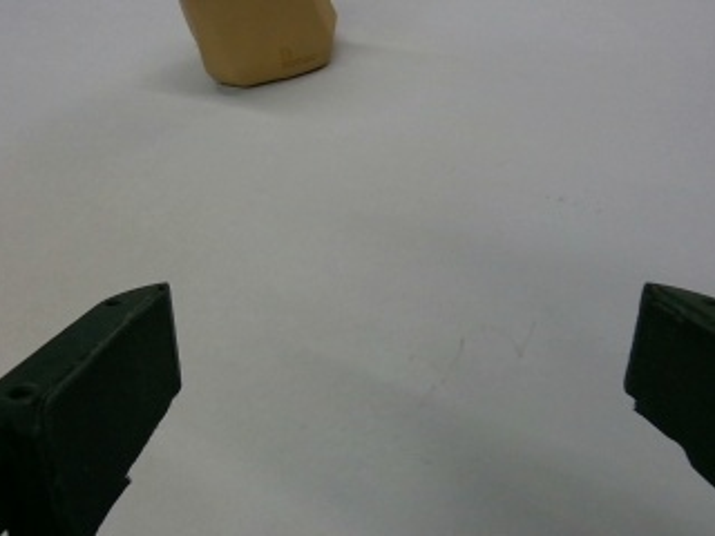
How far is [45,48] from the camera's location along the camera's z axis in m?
0.335

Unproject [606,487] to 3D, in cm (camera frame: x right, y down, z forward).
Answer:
(6.5, 5.8, 12.6)

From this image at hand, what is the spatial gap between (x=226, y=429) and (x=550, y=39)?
0.266 m

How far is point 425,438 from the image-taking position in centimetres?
13.9

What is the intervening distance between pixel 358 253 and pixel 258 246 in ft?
0.134

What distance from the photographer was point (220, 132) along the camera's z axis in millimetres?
248

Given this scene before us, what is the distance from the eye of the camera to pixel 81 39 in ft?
1.110

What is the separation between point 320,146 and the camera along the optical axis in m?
0.232

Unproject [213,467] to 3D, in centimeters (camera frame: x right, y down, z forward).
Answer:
(-4.2, 5.8, 14.0)

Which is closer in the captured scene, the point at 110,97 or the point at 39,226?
the point at 39,226

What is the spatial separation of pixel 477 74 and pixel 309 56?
0.299 feet

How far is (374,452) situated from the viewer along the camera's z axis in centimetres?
13.8

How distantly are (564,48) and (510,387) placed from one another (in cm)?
20.8

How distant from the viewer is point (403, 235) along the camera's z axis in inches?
7.48

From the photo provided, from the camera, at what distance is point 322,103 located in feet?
0.836

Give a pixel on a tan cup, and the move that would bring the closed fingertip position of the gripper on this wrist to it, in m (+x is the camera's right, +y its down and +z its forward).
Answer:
(264, 43), offset (-0.057, -0.123, 0.139)

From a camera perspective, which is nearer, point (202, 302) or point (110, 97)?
point (202, 302)

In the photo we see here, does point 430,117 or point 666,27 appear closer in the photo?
point 430,117
